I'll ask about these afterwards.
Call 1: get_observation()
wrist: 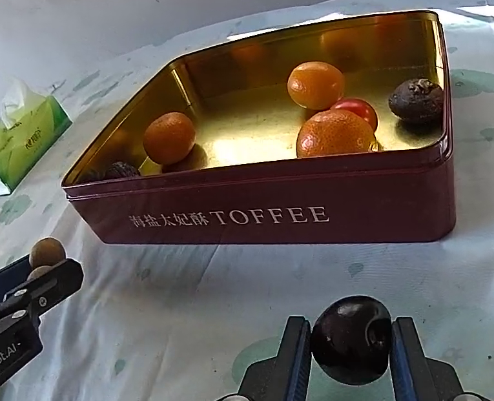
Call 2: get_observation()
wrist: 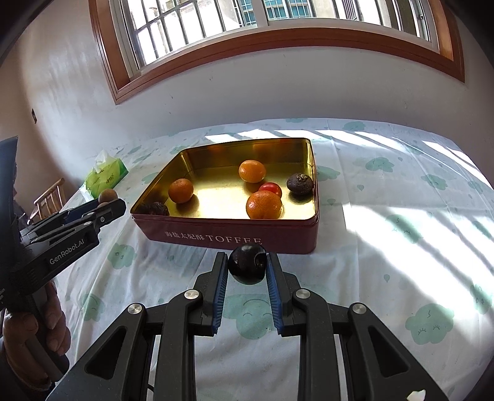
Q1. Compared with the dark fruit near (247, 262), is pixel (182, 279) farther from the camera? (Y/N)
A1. Y

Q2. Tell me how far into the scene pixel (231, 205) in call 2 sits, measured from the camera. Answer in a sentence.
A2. It's roughly 10.4 inches from the lens.

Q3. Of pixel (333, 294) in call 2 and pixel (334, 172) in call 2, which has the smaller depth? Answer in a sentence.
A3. It looks like pixel (333, 294) in call 2 is nearer.

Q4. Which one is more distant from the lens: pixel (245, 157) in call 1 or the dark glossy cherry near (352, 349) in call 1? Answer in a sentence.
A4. Pixel (245, 157) in call 1 is deeper.

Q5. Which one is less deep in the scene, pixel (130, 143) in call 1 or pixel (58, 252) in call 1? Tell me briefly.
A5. Pixel (58, 252) in call 1.

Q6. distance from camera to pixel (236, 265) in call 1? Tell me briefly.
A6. Close to 7.9 inches.

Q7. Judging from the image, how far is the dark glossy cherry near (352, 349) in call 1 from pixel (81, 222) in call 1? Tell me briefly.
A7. About 10.2 inches, straight-line.

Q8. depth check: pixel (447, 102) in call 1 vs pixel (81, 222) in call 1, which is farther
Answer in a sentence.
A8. It's pixel (81, 222) in call 1.

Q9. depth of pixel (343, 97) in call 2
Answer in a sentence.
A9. Its depth is about 18.6 inches.

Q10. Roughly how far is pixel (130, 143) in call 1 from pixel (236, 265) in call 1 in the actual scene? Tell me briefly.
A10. Best guess: 6.3 inches.

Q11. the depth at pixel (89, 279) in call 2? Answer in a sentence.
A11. It's roughly 8.3 inches from the lens.

